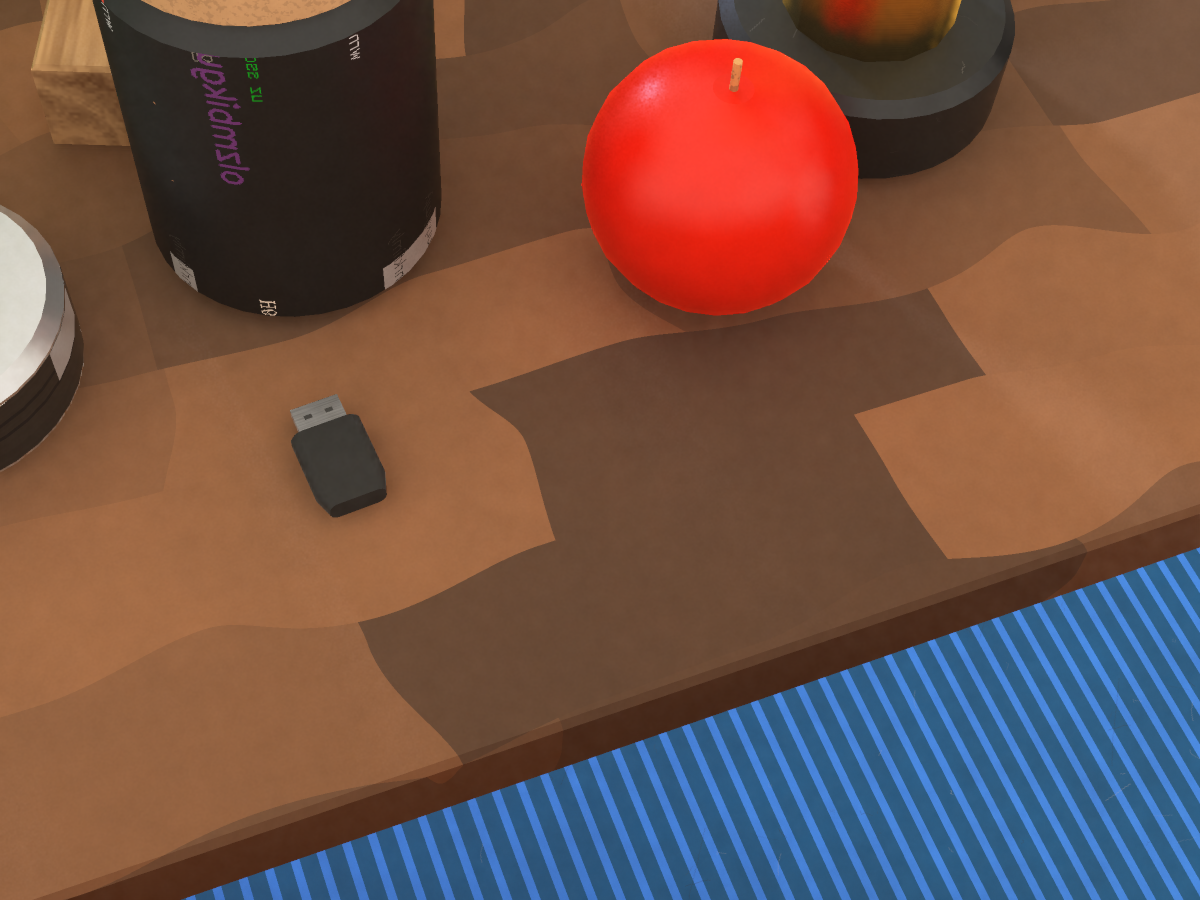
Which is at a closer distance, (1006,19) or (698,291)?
(698,291)

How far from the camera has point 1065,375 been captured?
0.520 meters

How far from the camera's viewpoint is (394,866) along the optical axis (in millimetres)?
1335

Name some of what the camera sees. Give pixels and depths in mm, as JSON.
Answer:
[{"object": "plug", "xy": [337, 457], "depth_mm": 482}]

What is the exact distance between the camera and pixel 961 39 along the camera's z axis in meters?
0.543

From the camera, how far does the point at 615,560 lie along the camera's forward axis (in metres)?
0.479

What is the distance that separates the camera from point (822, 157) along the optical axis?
18.78 inches

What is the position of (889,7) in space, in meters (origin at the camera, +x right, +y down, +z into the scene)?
(0.085, -0.130, 0.517)

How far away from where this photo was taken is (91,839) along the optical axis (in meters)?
0.431

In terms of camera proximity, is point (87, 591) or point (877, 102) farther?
point (877, 102)

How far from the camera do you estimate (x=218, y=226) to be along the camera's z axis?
479mm

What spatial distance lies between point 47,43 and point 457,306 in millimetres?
146

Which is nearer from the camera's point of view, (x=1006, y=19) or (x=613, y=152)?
(x=613, y=152)

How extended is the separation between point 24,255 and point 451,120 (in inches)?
5.75

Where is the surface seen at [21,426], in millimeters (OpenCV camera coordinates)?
(-156, -6, 473)

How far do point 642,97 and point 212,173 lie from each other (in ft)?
0.385

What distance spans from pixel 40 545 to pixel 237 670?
0.067 meters

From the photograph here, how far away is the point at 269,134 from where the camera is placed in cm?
44.5
